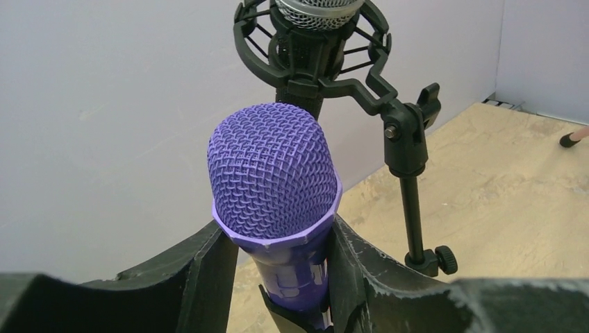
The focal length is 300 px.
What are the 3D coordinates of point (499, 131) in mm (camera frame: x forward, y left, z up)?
(554, -376, 68)

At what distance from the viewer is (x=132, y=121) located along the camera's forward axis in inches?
13.57

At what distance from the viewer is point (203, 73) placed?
14.27 inches

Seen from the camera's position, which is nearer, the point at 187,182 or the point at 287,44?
the point at 287,44

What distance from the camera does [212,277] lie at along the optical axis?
0.312 feet

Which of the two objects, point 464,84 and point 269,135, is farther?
point 464,84

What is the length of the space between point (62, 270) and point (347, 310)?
0.427 metres

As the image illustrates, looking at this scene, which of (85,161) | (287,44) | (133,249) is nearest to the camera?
(287,44)

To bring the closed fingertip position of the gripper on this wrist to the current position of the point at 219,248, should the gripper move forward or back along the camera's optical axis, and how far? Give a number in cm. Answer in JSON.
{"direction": "back", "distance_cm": 4.4}

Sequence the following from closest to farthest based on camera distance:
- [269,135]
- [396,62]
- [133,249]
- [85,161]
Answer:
[269,135] < [85,161] < [133,249] < [396,62]

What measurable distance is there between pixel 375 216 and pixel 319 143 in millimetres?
410

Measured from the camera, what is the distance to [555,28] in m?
0.523

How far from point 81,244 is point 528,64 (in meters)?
0.817

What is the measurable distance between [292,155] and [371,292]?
48mm

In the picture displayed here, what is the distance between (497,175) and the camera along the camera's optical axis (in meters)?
0.475

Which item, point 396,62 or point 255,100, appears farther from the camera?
point 396,62

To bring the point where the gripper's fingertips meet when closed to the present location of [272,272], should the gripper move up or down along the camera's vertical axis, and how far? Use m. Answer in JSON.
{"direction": "down", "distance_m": 0.019}

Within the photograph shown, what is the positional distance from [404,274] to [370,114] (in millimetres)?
110

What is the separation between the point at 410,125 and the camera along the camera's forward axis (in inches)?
6.15

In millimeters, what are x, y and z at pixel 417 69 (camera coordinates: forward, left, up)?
(533, -214, 175)

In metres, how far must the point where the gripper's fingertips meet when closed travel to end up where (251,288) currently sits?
0.343

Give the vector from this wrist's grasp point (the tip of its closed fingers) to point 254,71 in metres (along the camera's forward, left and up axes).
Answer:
(0.024, 0.018, 0.080)

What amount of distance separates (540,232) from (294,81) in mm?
404

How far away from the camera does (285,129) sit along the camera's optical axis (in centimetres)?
9.9

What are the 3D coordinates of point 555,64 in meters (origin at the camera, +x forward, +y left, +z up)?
(0.551, -0.477, 0.191)

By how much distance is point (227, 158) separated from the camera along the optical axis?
96 mm

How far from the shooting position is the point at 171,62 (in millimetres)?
340
